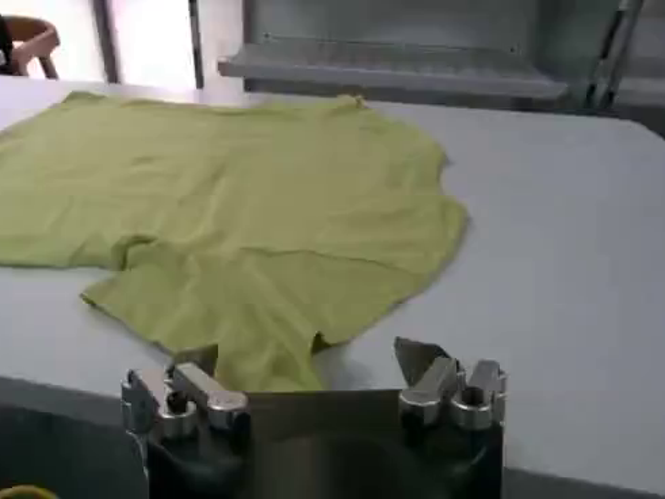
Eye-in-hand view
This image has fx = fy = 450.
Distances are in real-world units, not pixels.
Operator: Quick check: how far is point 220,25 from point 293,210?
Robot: ~1.383 metres.
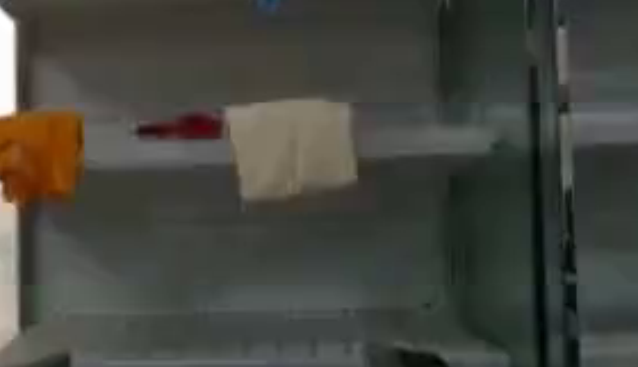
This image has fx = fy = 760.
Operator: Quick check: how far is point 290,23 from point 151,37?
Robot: ~0.301 metres.
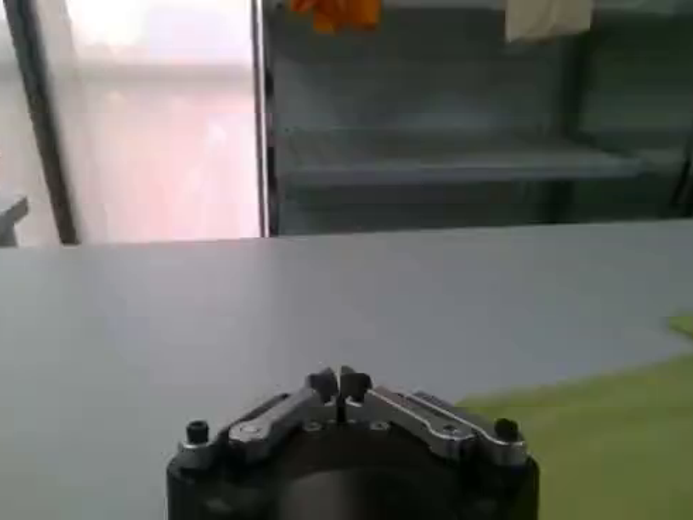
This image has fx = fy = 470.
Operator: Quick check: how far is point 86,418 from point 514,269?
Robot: ~0.381 metres.
